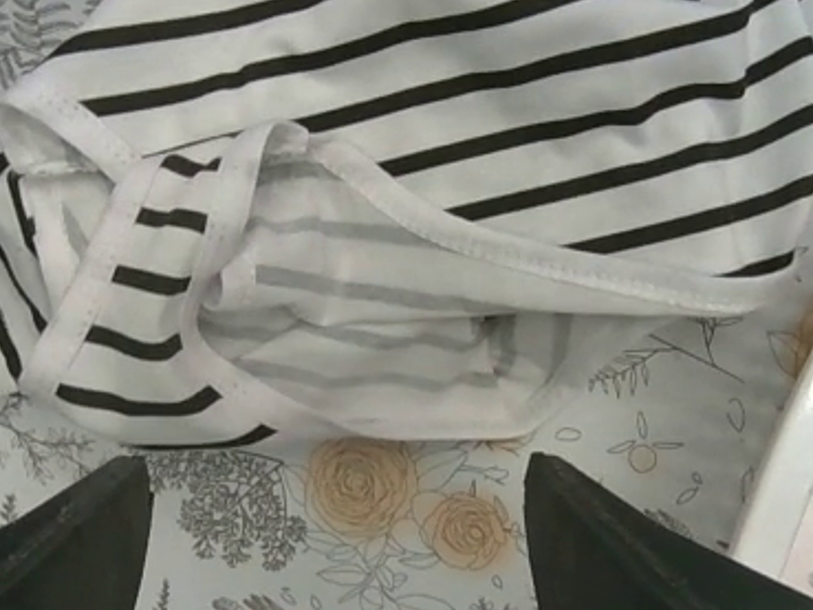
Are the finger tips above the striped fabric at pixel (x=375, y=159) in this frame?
no

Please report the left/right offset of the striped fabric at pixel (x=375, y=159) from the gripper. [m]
0.010 to the right

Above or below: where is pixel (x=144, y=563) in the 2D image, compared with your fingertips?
below

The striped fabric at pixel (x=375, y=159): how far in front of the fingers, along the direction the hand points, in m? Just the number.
0.132

